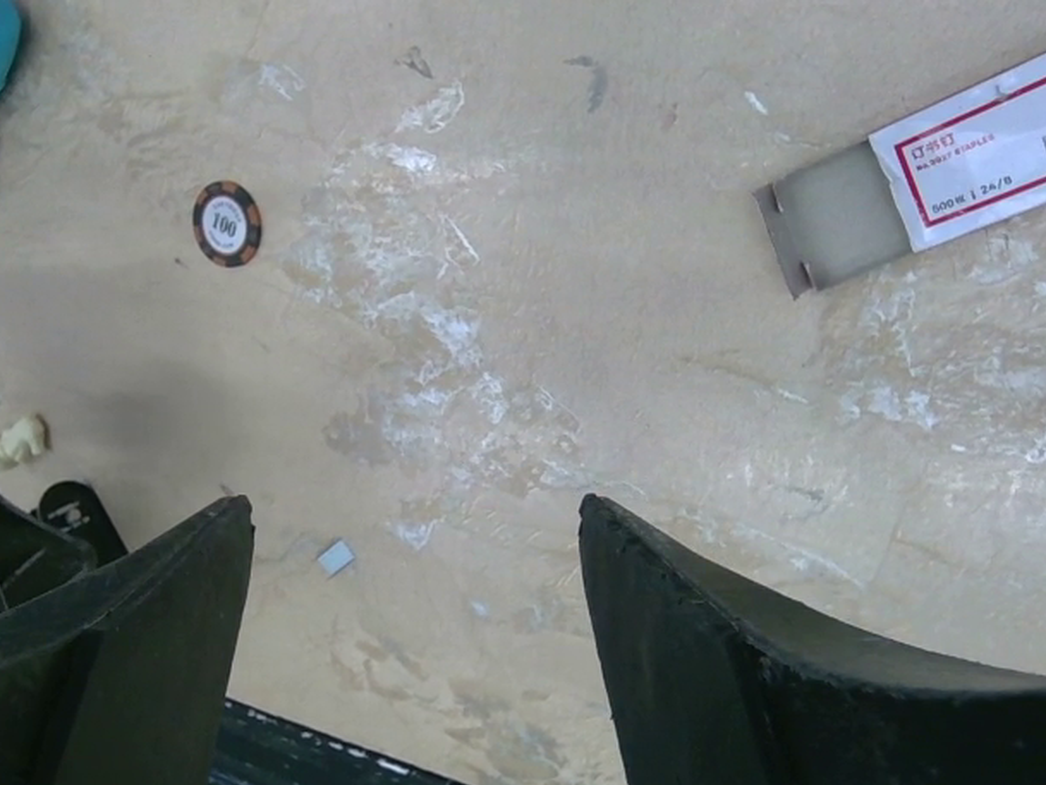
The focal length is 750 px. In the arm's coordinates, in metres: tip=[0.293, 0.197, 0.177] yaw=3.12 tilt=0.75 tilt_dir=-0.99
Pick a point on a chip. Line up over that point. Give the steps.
Chip: at (224, 215)
Where the gripper would land: (615, 407)
Gap right in the picture ~ -0.184 m
Gap up in the picture ~ 0.078 m
Picture right, in the arm's axes = (cos(yaw), sin(yaw)) = (cos(3.12), sin(3.12)) = (-1.000, 0.022)
Picture up, in the arm's axes = (-sin(yaw), cos(yaw)) = (-0.022, -1.000)
Move = gap right * picture right + gap up * picture up = -0.184 * (-1.000, 0.022) + 0.078 * (-0.022, -1.000) = (0.182, -0.082) m
New position = tip + move = (0.293, 0.197) + (0.182, -0.082) = (0.475, 0.115) m
Distance to move = sqrt(0.182**2 + (-0.082)**2) = 0.200 m
Lined up before the move (within 0.02 m)? 0.200 >= 0.02, so no
